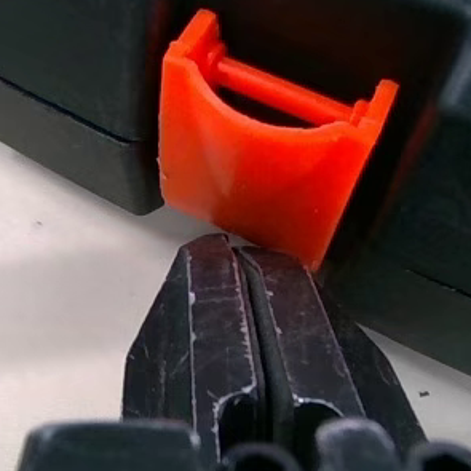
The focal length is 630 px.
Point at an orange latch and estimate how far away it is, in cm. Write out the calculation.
Position in the image: (275, 166)
Opposite edges: (159, 88), (360, 179)
Size in the image = sqrt((360 - 159)^2 + (179 - 88)^2) = 221 px
Actual size ≈ 2.6 cm
Distance from the camera = focal length * actual size / size in the image = 630 * 2.6 / 221 = 7.4 cm
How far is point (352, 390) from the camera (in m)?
0.06
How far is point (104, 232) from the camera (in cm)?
11.6
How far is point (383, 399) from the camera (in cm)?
6.1
